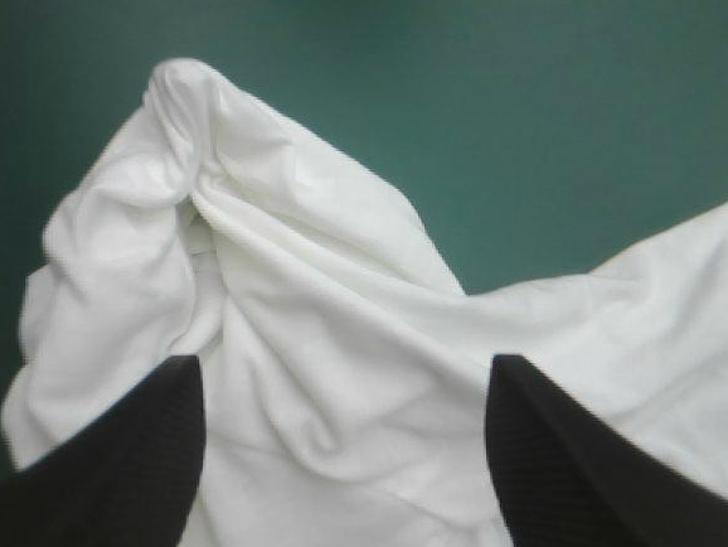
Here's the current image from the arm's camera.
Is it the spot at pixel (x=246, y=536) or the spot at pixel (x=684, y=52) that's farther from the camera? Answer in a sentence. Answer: Of the spot at pixel (x=246, y=536) and the spot at pixel (x=684, y=52), the more remote from the camera is the spot at pixel (x=684, y=52).
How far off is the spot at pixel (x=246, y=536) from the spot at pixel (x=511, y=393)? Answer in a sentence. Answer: From the spot at pixel (x=511, y=393) to the spot at pixel (x=246, y=536) it is 0.183 m.
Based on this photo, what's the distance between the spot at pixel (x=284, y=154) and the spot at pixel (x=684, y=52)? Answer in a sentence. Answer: A straight line from the spot at pixel (x=284, y=154) to the spot at pixel (x=684, y=52) would be 0.221 m long.
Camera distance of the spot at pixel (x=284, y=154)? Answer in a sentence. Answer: The depth of the spot at pixel (x=284, y=154) is 0.261 m.
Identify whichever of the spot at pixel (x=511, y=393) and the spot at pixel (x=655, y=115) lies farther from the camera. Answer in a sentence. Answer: When the spot at pixel (x=511, y=393) and the spot at pixel (x=655, y=115) are compared by camera distance, the farther is the spot at pixel (x=655, y=115).
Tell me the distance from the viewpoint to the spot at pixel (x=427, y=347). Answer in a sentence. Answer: Measured from the camera, the spot at pixel (x=427, y=347) is 0.272 m away.
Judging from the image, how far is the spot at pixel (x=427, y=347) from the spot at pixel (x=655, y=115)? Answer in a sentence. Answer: The vector from the spot at pixel (x=427, y=347) to the spot at pixel (x=655, y=115) has a length of 0.170 m.
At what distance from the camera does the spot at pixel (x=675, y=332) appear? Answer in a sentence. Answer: From where the picture was taken, the spot at pixel (x=675, y=332) is about 0.299 m away.
